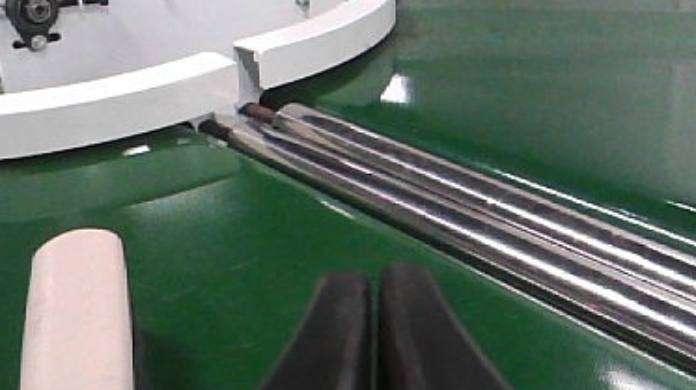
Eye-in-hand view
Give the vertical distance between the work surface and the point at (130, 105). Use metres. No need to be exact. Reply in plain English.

It's 0.03 metres up.

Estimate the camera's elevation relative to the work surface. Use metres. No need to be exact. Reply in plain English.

It's 0.25 metres up.

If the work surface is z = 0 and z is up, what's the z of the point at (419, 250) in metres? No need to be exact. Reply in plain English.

It's 0.00 metres up.

